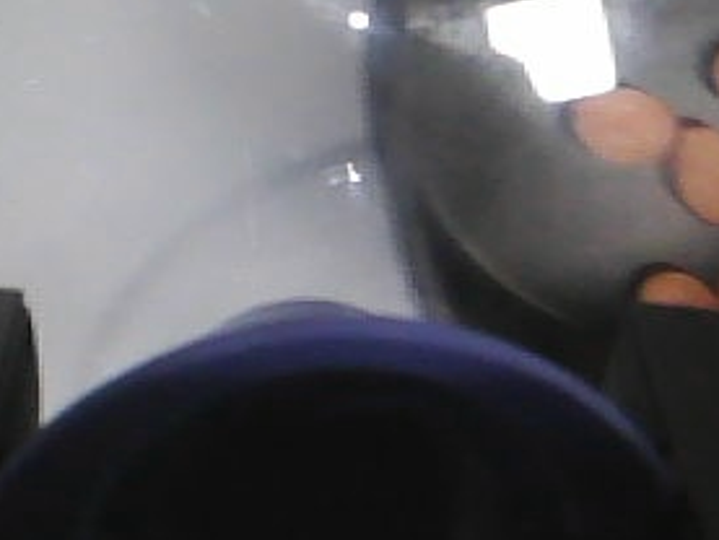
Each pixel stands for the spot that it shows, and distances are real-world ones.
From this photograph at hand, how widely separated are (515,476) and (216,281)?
0.20 meters

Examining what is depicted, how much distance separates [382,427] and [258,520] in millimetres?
11

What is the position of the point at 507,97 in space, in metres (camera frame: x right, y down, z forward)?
(0.033, -0.038, 0.279)

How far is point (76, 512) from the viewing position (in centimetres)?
9.4

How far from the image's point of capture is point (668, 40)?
279 mm

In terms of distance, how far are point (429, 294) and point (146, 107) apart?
0.251 feet

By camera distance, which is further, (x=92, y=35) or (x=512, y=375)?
(x=92, y=35)

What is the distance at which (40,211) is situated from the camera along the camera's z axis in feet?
0.92

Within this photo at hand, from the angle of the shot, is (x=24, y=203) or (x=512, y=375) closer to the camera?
(x=512, y=375)

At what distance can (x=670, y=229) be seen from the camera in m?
0.29

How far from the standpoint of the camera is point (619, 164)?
0.935 feet

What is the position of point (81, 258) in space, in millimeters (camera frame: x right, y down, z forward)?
(-62, -3, 284)

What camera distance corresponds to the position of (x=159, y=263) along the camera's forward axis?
287 mm

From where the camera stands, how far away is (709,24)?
0.28 meters

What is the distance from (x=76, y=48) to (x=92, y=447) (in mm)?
194

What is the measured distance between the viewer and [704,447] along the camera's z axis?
9.6cm

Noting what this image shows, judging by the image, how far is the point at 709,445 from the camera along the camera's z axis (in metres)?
0.10

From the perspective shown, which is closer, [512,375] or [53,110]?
[512,375]

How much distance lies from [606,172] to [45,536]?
0.21m

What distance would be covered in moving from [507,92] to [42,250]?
0.356ft

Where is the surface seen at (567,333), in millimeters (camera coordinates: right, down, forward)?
(47, 14, 295)
